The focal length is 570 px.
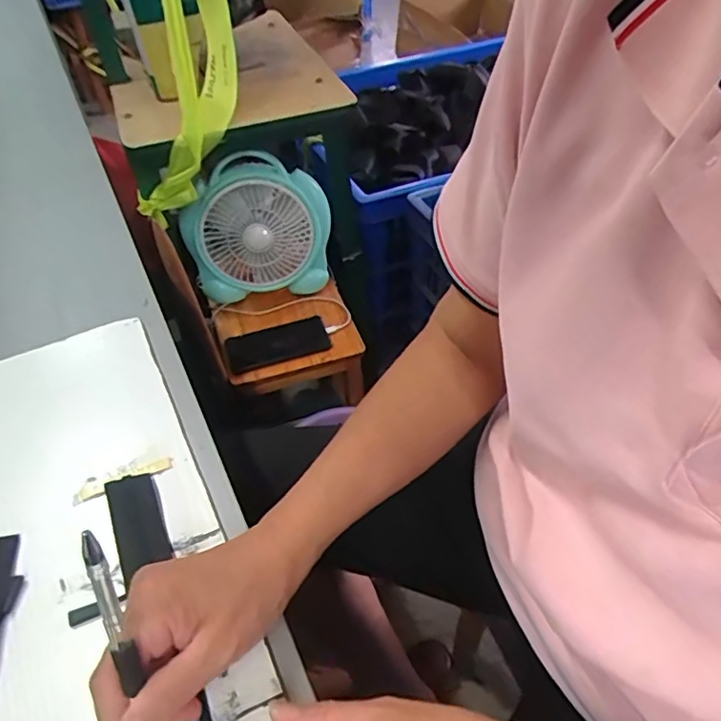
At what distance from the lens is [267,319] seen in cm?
98.6

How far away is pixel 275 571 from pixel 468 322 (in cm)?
20.5

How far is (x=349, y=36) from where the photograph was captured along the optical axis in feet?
5.368

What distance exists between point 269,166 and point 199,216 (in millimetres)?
139

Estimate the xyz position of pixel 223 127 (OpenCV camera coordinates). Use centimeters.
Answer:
(-19.0, -32.3, 79.5)

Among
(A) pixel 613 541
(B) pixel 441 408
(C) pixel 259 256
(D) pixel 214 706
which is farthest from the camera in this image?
(C) pixel 259 256

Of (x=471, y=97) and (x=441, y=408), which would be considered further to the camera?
(x=471, y=97)

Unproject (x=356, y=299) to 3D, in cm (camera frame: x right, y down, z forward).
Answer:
(-0.9, -12.9, 121.8)

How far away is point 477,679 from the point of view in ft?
3.304

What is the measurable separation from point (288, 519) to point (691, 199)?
268 mm

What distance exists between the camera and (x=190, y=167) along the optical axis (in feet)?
2.572

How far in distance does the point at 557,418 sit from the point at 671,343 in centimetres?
7.3

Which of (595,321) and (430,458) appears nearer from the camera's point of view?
(595,321)

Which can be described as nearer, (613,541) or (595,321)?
(595,321)

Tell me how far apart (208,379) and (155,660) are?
90.0 cm

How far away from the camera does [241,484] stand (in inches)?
19.95

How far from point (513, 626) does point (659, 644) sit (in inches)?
10.77

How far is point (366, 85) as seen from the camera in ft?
4.910

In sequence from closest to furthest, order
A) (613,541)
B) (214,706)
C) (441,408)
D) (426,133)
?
(613,541)
(214,706)
(441,408)
(426,133)

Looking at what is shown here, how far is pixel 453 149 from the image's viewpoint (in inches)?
54.24

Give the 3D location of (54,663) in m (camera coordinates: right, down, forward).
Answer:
(-0.180, 0.178, 0.337)

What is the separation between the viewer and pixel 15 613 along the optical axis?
0.355 meters

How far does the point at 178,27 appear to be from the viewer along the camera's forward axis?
29.15 inches
